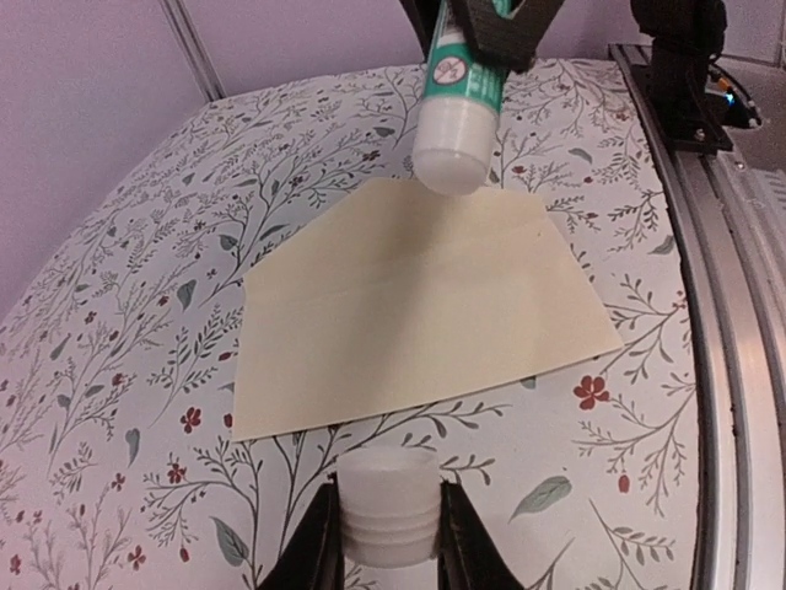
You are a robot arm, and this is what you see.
Prompt: How wide is the cream envelope, so I know how far to open the claw? [m] Number only.
Response: 0.218

Prompt: What's the straight distance from the cream envelope seen at 413,298 over to the glue stick seen at 462,92? [m] Number only.
Response: 0.166

